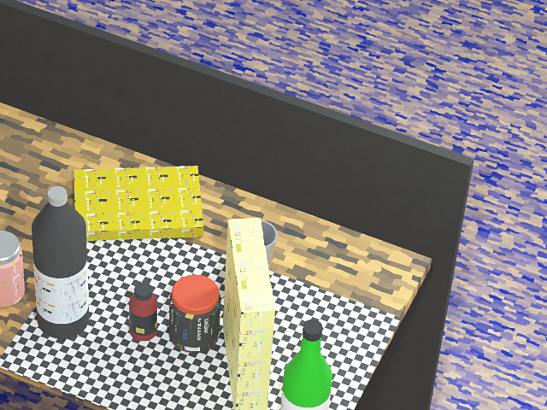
Operator: How far does the spot at [61, 373] sit from the spot at [38, 231]? I need it in cm.
Robot: 26cm
Operator: The box seen at [248, 314] or the book seen at [139, 202]: which one is nearer the camera?
Robot: the box
Operator: Checking: how far is the book seen at [139, 202] from the box seen at [248, 314]? I need it in cm.
Robot: 55cm
Operator: Compare the depth of the spot at [349, 6] and the spot at [38, 231]; which is closer to the camera?
Robot: the spot at [38, 231]
Operator: Is the camera more than 400cm away from the bottle seen at [143, 313]?
Robot: nope
